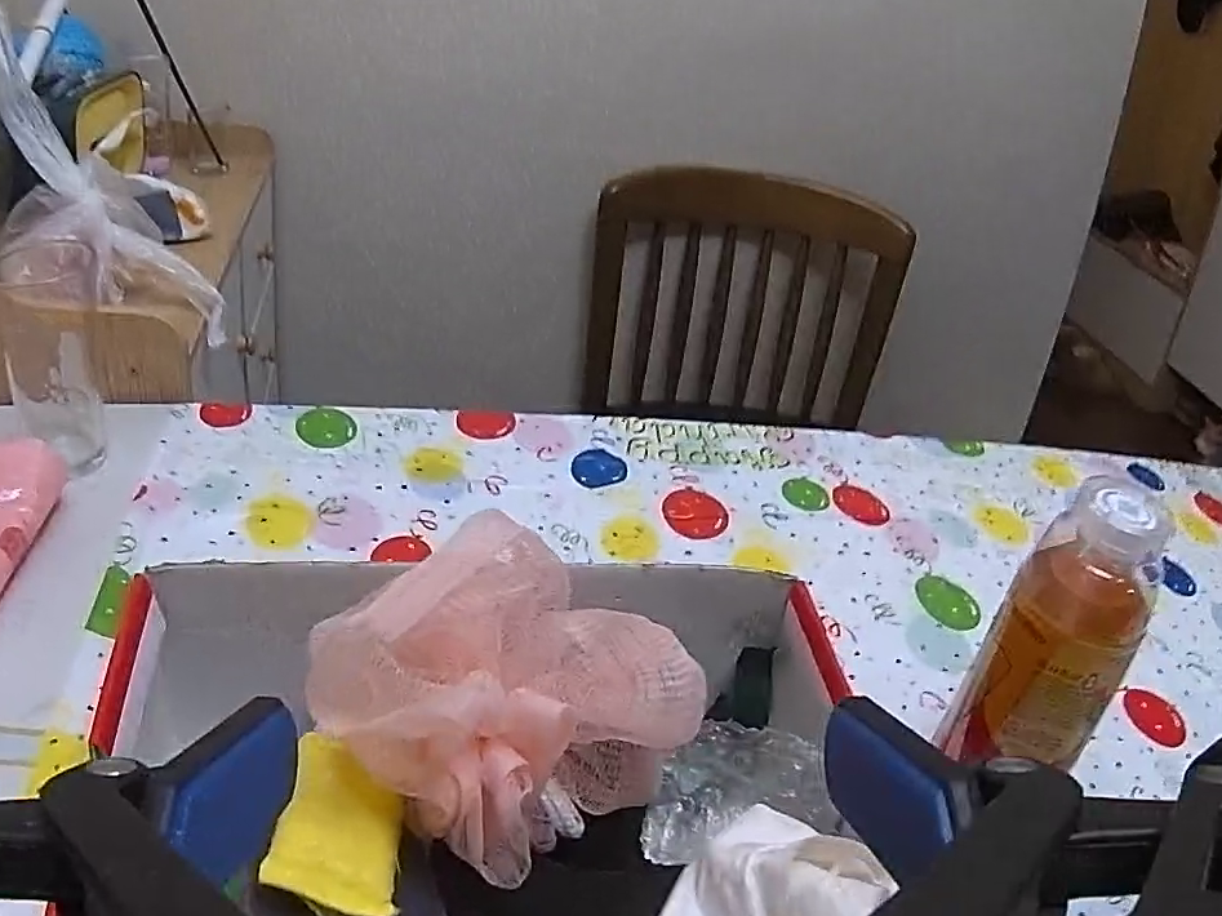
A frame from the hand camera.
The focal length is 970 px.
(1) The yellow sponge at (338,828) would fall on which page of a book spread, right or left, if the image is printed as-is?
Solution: Left.
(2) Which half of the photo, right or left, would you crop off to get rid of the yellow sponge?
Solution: Left.
